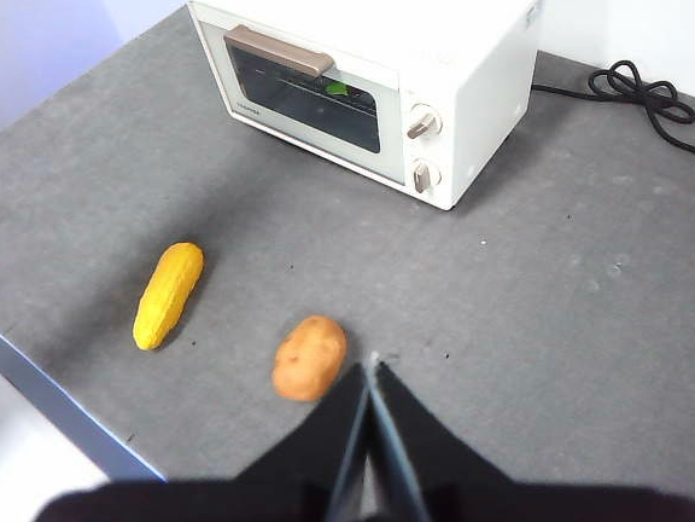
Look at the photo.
(1) I need to know if point (693, 309) is closer than 29 centimeters to the camera. Answer yes or no.
Solution: No
(2) how far is it point (693, 309) to point (608, 341)
Solution: 9.9 centimeters
(3) how far is point (462, 325) from point (93, 206) in real life
Solution: 51.3 centimeters
(4) which is nearer, point (321, 209) or point (608, 341)
Solution: Point (608, 341)
(5) Tell me the distance between the camera and point (319, 430).
Solution: 9.4 centimeters
(6) Estimate the camera's range to point (93, 206).
Solution: 74.9 centimeters
(7) Depth of point (348, 218) from the viewer?
Solution: 68.8 centimeters
